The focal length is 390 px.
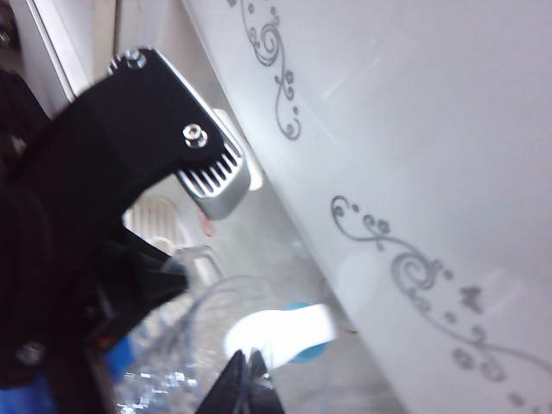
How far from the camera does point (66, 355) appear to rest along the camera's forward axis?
0.470 ft

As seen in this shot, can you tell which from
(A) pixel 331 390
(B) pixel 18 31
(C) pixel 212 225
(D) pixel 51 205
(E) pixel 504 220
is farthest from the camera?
(B) pixel 18 31

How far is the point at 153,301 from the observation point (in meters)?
0.179

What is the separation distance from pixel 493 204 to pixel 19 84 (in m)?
0.698

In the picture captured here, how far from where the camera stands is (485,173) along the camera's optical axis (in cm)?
9.0

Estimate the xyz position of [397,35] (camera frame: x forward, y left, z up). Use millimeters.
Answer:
(97, -30, 42)

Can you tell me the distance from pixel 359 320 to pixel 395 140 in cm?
6.7

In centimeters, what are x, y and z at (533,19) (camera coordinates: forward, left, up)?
(7.4, -4.9, 3.6)

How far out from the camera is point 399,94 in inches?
3.98

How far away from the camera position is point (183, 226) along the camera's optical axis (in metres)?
0.375

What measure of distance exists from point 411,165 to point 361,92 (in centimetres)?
2.5

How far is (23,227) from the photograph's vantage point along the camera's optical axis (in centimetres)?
12.8

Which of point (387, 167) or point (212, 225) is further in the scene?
point (212, 225)

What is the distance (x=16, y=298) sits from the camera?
0.123 meters

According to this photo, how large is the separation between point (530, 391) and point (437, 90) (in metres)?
0.077

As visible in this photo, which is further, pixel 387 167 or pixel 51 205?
pixel 51 205

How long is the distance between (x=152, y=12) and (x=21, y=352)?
17.0 centimetres

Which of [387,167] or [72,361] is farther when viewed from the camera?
[72,361]

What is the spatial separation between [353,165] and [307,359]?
9.2cm

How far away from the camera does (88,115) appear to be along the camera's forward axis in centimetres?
13.5

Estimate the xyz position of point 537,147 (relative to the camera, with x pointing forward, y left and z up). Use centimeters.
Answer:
(8.0, -5.3, 1.2)

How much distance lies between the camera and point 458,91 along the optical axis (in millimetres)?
89

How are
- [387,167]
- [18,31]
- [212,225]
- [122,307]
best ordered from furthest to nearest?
[18,31] → [212,225] → [122,307] → [387,167]
